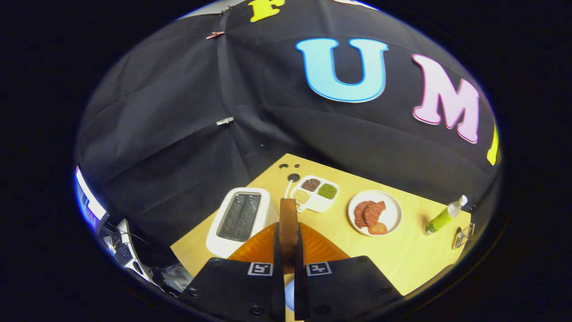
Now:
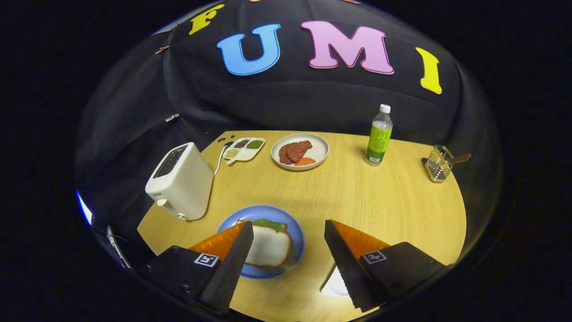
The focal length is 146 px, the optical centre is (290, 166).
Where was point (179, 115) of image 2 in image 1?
[233, 119]
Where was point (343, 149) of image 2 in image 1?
[410, 215]
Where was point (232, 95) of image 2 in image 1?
[307, 117]
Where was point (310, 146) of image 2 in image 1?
[384, 208]
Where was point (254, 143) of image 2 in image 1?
[327, 188]
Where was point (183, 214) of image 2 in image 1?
hidden
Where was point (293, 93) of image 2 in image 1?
[381, 139]
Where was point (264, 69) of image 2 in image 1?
[361, 101]
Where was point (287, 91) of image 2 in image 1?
[376, 134]
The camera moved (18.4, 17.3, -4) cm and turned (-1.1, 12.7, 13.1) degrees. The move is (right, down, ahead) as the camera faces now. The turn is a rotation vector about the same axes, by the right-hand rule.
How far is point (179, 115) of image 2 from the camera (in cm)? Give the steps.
In image 1: (233, 119)
Lens distortion: too large to triangulate
Estimated depth: about 75.2 cm
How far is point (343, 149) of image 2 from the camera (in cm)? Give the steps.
In image 1: (410, 215)
Lens distortion: too large to triangulate
Estimated depth: about 50.1 cm
